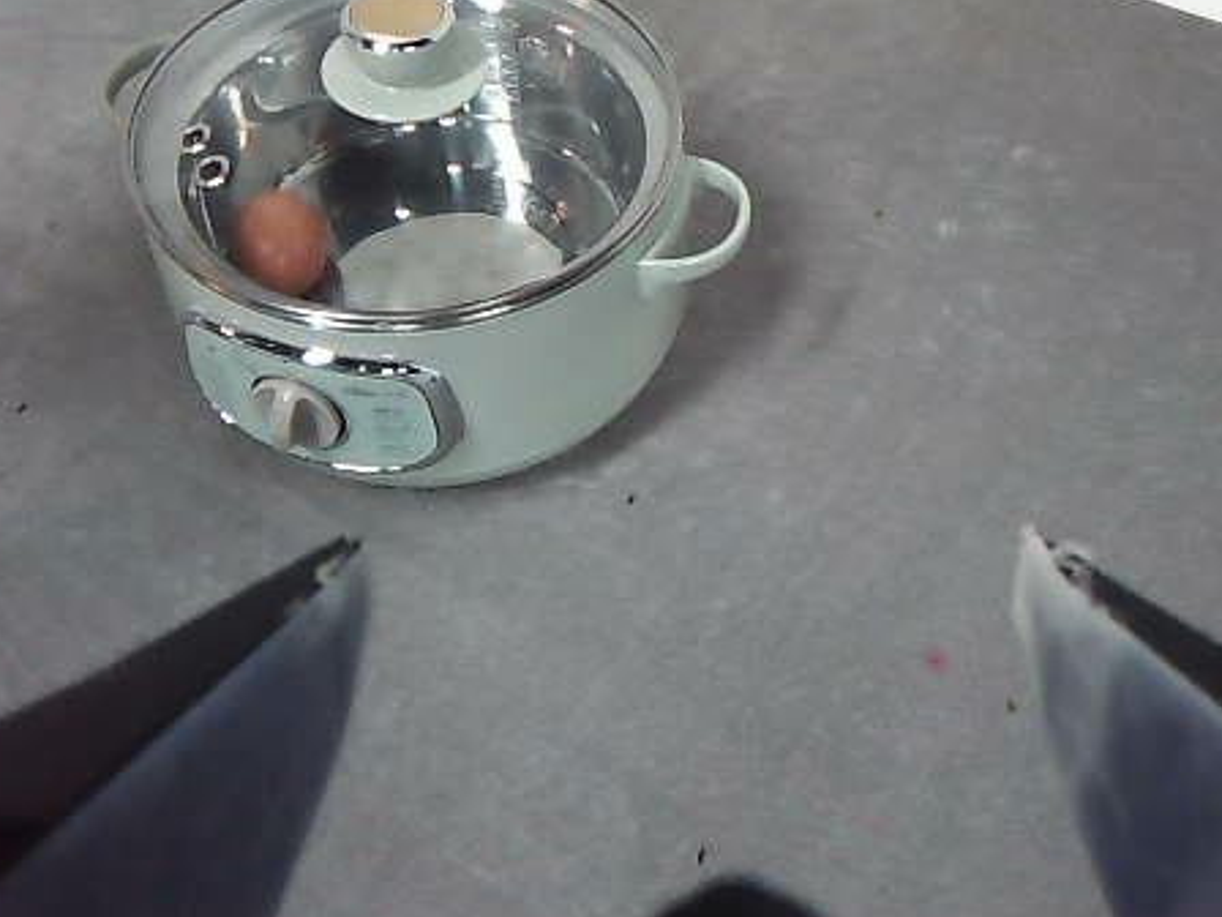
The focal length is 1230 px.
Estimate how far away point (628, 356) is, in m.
0.55
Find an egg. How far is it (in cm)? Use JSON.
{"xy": [285, 241], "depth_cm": 56.6}
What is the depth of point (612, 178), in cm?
58.8
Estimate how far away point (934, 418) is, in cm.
61.9
